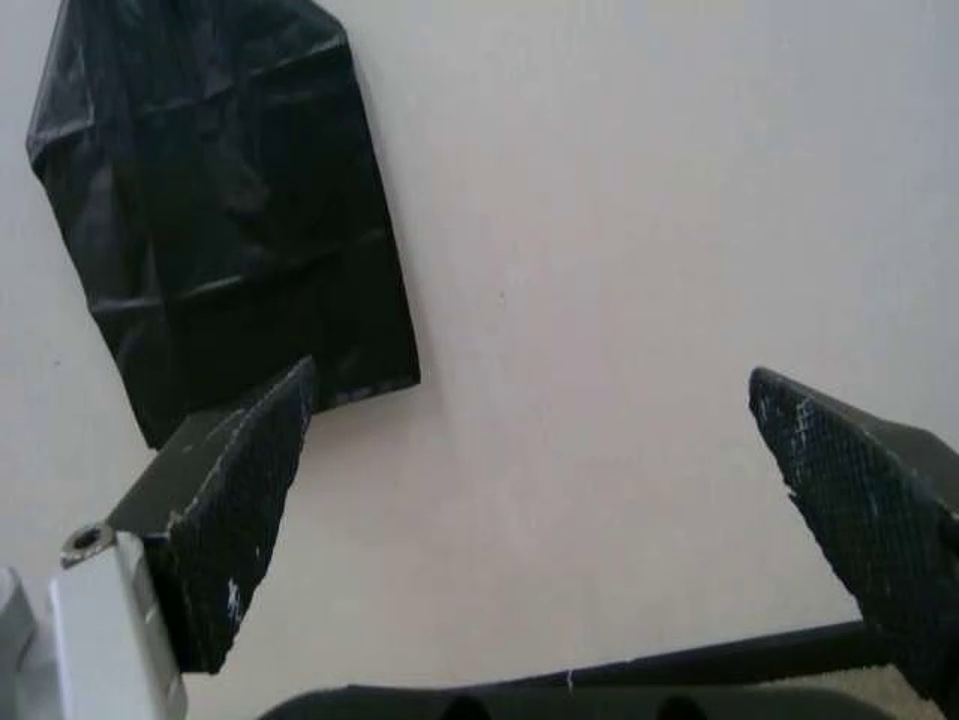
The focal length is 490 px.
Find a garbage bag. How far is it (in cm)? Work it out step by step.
Location: (201, 146)
Endpoints: (63, 236), (375, 161)
Apparent size = √((375 − 63)² + (236 − 161)²) = 321 px
Real size ≈ 29.9 cm
Depth = focal length × real size / apparent size = 490 × 29.9 / 321 = 45.6 cm
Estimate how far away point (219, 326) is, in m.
0.46
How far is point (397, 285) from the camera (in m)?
0.46
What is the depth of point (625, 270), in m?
0.47
